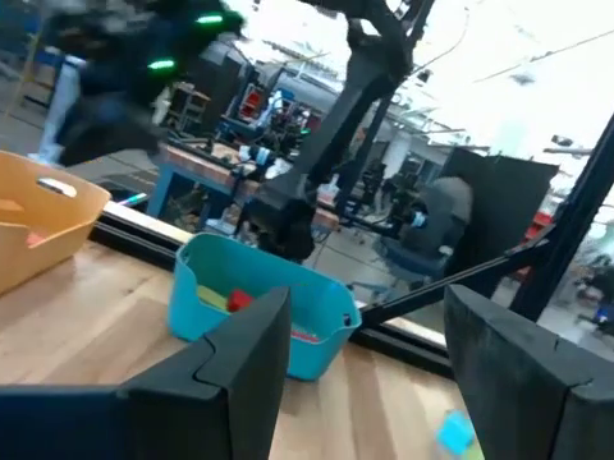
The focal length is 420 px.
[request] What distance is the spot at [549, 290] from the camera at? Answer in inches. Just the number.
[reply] 21.7
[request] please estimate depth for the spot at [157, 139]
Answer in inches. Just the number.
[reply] 13.8
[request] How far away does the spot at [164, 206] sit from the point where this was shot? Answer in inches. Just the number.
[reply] 63.8
